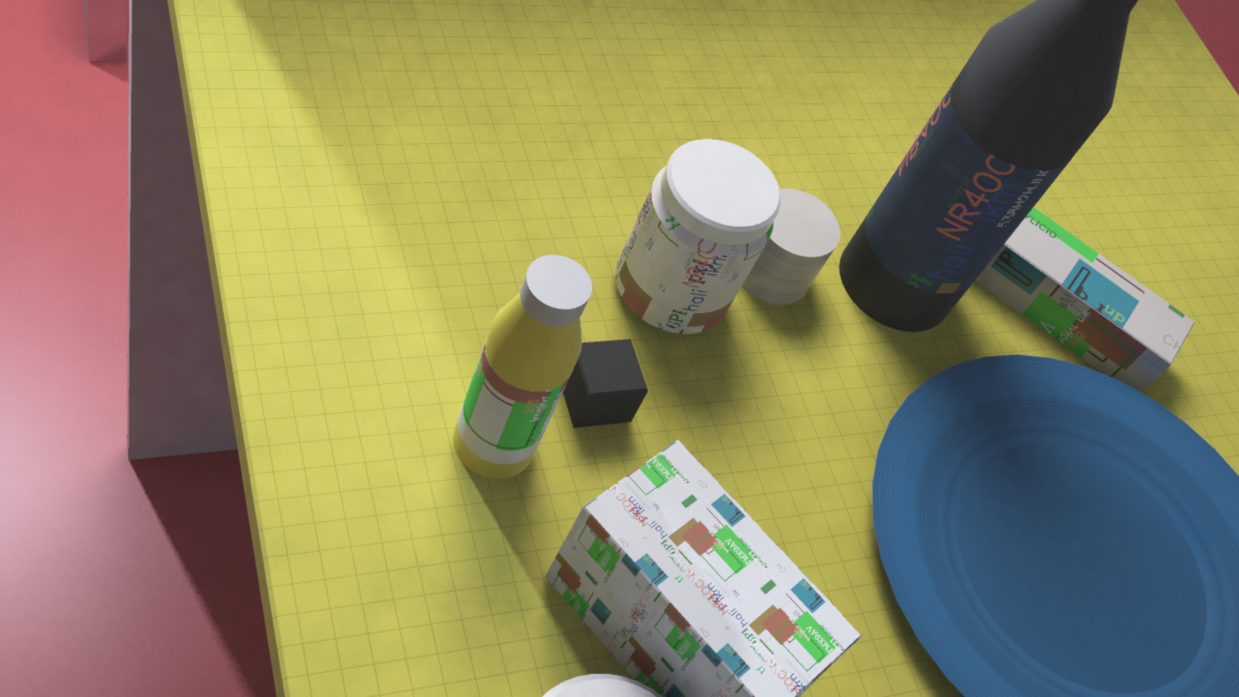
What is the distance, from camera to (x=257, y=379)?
2.325 ft

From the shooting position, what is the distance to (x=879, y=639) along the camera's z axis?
2.378 feet

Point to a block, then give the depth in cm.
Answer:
(604, 384), 72.6 cm

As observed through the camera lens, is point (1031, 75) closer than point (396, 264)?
Yes

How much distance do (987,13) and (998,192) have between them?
0.37 metres

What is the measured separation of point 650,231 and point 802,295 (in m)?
0.13

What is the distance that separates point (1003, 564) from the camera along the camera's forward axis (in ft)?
2.52

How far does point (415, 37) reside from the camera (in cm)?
88.1

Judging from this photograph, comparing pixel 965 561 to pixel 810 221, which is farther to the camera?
pixel 810 221

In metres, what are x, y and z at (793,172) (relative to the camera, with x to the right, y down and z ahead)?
(0.113, -0.114, 0.908)

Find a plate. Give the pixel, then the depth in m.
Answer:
[1059,535], 0.793 m

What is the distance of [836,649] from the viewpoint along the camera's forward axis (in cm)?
62.8

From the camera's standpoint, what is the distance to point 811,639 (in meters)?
0.63

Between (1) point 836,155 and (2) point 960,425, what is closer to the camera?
(2) point 960,425

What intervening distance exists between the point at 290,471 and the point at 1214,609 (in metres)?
0.52

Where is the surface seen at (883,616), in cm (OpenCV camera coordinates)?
(13.9, 14.1, 73.3)

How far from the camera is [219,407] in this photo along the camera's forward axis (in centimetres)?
149.8

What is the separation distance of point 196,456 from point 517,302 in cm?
103.4

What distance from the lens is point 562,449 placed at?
0.74m
